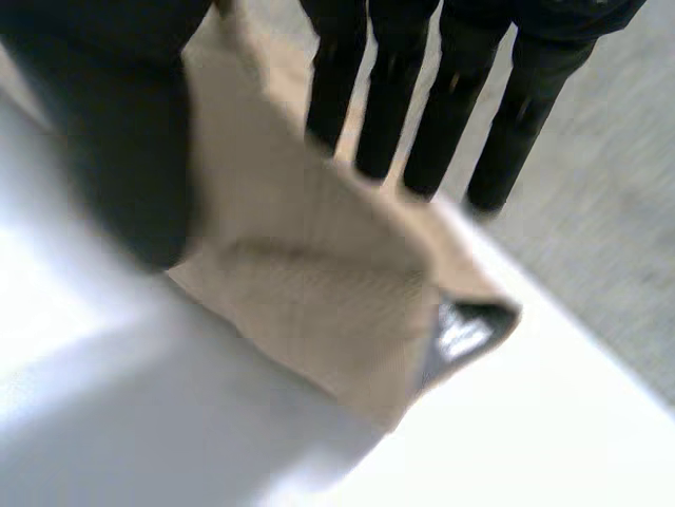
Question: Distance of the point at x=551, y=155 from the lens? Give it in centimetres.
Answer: Approximately 55.5 centimetres.

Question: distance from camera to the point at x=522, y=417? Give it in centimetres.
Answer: I'd estimate 28.8 centimetres.

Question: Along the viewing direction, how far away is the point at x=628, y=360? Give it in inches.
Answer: About 21.7 inches from the camera.

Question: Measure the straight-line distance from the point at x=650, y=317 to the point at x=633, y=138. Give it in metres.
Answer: Around 0.228 metres, point to point.

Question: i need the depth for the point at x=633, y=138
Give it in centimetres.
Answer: The point at x=633, y=138 sits about 50.7 centimetres away.

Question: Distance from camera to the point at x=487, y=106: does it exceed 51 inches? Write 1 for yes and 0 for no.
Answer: 0

